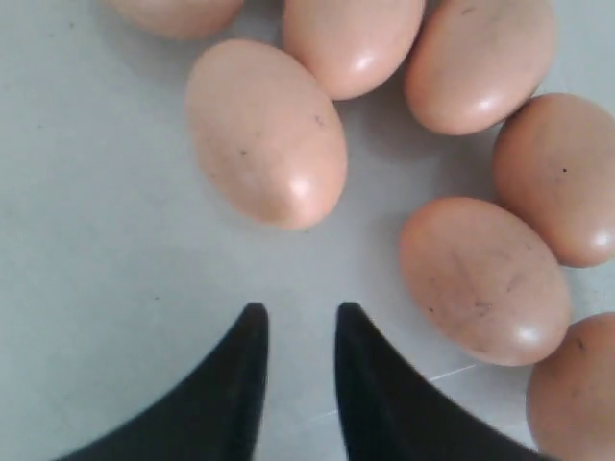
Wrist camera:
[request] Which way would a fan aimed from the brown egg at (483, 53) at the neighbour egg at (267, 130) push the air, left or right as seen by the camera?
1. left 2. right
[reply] 1
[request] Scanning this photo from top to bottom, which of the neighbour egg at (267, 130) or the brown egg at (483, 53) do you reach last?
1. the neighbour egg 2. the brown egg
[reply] 1
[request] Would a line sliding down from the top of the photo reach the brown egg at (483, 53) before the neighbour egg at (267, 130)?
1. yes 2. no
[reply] 1
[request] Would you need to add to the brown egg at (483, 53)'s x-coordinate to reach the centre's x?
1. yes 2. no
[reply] 2
